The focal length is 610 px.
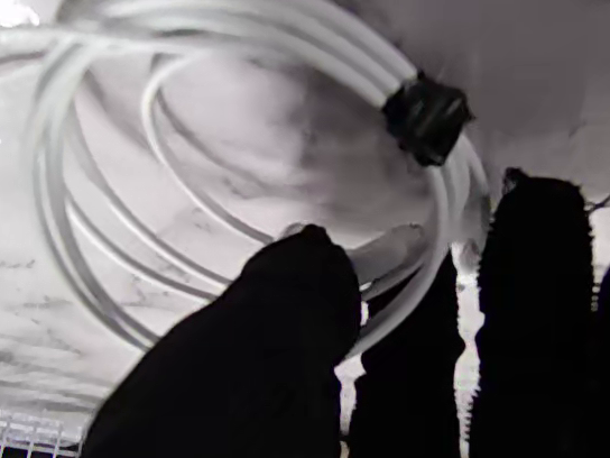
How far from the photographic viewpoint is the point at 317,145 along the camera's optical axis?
109 millimetres

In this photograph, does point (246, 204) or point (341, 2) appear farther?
point (246, 204)

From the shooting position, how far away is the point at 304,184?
0.121 meters

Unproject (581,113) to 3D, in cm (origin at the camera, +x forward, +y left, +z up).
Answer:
(9.1, -4.2, 1.8)

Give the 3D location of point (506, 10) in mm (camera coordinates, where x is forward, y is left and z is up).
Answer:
(76, -25, 27)

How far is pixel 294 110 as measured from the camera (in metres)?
0.102

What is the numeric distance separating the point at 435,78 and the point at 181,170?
0.054 m

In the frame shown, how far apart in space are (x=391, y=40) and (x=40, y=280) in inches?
5.82

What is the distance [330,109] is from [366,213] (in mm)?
33

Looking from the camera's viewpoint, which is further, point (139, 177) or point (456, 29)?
point (139, 177)

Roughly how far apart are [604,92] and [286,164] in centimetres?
5.6

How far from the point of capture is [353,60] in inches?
3.28

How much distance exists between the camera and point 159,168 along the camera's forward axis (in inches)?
4.81

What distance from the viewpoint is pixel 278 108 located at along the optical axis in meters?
0.102

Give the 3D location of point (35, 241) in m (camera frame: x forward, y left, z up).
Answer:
(0.167, 0.067, -0.004)

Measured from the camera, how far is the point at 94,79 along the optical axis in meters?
0.101

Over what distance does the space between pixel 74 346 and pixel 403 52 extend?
225 millimetres

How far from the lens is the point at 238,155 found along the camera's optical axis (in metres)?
0.116

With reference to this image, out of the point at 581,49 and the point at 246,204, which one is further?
the point at 246,204

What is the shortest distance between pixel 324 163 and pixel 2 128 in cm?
5.6

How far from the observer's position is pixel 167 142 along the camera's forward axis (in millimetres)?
114
